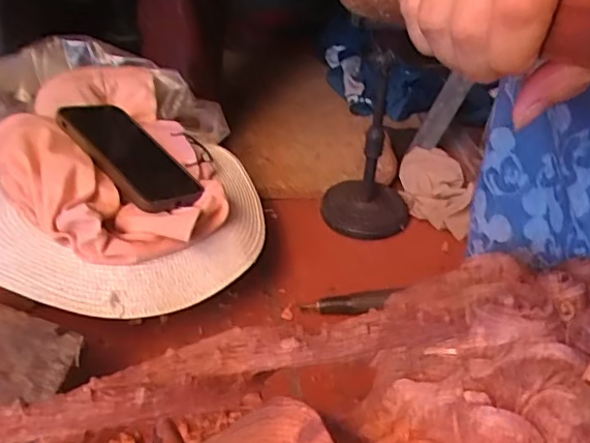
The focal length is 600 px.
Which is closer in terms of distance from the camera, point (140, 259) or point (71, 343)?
point (71, 343)

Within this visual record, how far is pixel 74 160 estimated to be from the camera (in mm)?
542

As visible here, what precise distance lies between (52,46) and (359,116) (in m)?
0.485

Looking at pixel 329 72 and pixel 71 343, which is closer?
pixel 71 343

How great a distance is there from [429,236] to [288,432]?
0.542 metres

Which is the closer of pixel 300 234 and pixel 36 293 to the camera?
pixel 36 293

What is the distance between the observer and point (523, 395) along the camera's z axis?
10.09 inches

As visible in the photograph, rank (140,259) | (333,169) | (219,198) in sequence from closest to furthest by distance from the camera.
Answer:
(140,259) → (219,198) → (333,169)

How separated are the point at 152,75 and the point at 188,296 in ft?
0.989

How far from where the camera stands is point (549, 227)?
44.1 centimetres

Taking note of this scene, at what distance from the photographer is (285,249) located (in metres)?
0.694

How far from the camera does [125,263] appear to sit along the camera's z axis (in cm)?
51.9

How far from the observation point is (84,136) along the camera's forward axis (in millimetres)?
568

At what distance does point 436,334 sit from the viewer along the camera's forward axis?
0.892 ft

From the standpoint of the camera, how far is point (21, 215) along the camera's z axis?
547mm

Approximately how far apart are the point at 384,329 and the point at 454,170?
0.581 m

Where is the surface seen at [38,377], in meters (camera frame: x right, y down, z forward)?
(-0.192, 0.116, 0.447)

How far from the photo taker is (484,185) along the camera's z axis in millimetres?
458

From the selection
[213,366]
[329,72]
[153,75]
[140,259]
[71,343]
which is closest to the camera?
[213,366]

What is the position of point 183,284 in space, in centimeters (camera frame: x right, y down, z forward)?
(-10.1, 5.6, 53.9)

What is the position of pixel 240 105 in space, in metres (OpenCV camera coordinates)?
(-0.119, -0.254, 1.303)

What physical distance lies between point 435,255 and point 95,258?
398mm

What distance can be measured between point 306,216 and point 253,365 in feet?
1.753
